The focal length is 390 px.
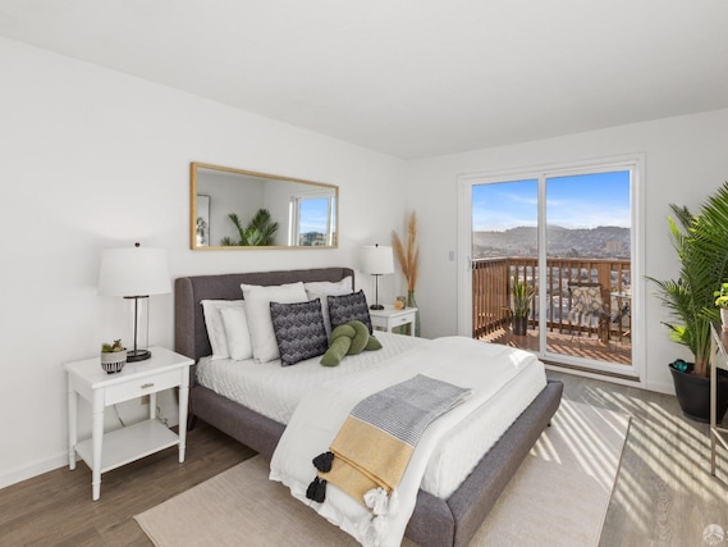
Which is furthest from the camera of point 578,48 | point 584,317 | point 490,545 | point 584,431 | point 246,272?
point 584,317

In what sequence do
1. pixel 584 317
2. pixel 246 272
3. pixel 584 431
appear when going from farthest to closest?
1. pixel 584 317
2. pixel 246 272
3. pixel 584 431

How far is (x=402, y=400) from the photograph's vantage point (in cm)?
191

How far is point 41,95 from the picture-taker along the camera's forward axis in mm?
2371

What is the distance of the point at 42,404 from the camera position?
2.44 m

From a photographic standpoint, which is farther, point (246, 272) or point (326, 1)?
point (246, 272)

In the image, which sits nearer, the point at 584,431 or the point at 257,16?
the point at 257,16

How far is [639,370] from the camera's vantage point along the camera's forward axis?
3706 mm

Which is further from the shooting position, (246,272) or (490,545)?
(246,272)

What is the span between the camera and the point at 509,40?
7.09ft

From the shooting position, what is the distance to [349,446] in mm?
1741

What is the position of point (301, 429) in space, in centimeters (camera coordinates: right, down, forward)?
(-32, 79, 201)

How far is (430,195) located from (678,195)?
8.38 feet

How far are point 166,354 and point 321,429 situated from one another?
1.34m

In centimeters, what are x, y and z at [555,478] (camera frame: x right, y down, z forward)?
(112, 119, 224)

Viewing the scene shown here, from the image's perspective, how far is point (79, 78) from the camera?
2497mm

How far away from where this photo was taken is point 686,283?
307 centimetres

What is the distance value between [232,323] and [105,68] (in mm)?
1826

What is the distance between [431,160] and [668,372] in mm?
3377

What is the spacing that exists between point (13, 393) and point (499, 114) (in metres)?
3.92

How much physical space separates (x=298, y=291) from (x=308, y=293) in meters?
0.20

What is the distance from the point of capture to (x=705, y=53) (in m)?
2.26

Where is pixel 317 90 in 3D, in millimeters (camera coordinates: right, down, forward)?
(-334, -1341, 2903)
